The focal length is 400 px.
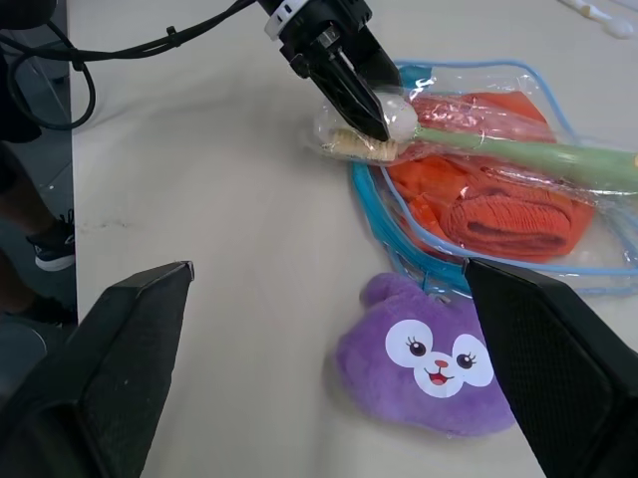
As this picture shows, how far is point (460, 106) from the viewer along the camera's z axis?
337mm

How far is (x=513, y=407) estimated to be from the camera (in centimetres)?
7.8

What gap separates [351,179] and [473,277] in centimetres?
22.5

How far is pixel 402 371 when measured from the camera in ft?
0.59

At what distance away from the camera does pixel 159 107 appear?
1.270 feet

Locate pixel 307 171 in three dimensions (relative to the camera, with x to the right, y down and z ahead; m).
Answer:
(-0.005, -0.057, 0.322)

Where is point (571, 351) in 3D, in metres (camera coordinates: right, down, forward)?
(0.042, 0.018, 0.062)

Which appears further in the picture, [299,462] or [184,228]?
[184,228]

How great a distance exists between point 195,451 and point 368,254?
0.504 feet

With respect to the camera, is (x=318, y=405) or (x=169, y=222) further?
(x=169, y=222)

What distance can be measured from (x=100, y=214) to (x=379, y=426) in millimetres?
245

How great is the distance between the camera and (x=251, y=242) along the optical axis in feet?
0.90

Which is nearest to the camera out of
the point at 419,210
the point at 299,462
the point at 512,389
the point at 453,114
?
the point at 512,389

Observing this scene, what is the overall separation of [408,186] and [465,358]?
0.460 ft

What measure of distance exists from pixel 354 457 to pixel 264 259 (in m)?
0.13

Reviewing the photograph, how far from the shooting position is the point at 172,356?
0.09m

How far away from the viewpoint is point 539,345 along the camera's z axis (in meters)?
0.07

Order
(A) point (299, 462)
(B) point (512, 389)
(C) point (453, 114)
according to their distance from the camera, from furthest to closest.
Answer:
(C) point (453, 114) > (A) point (299, 462) > (B) point (512, 389)

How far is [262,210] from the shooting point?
0.29 m

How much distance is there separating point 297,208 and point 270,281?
67 millimetres

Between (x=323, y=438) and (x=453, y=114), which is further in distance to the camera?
(x=453, y=114)

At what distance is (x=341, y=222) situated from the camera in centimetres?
28.5

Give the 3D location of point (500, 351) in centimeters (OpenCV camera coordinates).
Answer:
(4.0, 2.4, 8.4)
